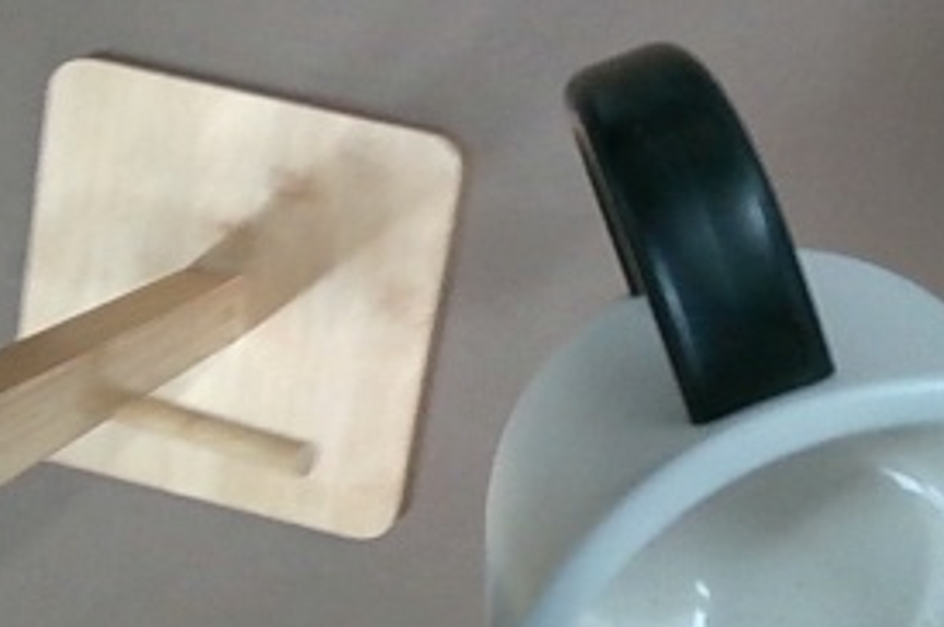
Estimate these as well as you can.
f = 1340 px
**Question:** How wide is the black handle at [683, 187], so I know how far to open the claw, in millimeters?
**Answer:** It measures about 16 mm.

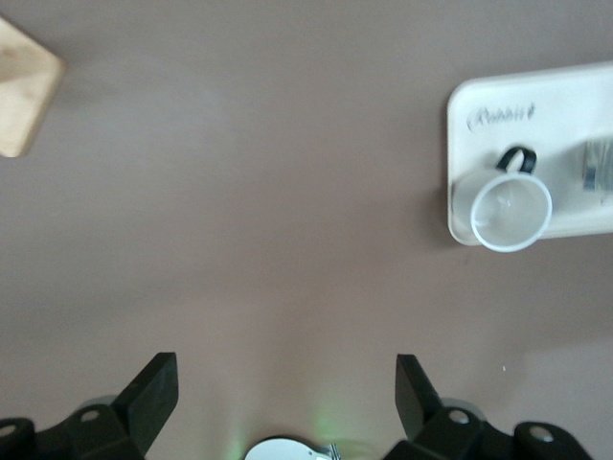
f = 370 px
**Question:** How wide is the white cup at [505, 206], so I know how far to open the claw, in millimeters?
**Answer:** It measures about 100 mm.

